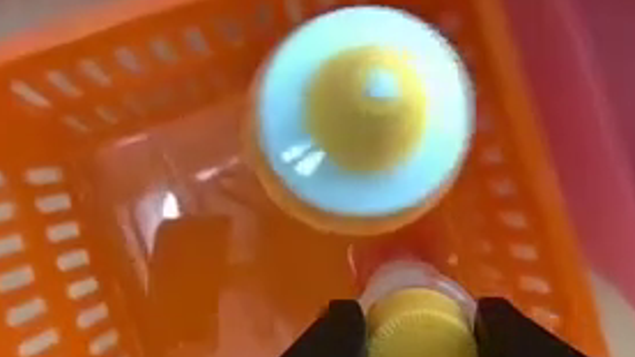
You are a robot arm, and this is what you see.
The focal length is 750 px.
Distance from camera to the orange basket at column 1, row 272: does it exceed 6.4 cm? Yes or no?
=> Yes
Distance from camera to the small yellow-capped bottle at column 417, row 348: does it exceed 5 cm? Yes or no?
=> Yes
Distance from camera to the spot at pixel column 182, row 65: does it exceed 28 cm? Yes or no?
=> No
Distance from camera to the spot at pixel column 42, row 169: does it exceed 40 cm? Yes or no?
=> No
